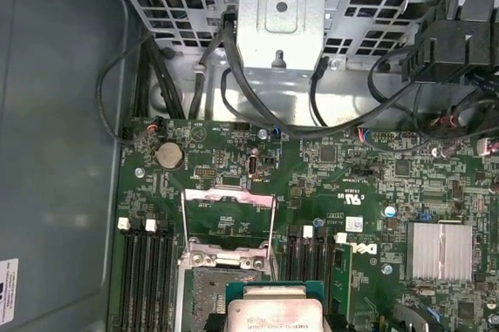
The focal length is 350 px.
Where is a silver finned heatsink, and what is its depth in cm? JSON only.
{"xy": [440, 247], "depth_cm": 25.4}
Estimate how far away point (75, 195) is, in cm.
21.5
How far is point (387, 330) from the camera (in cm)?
23.9
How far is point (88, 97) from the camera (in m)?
0.223
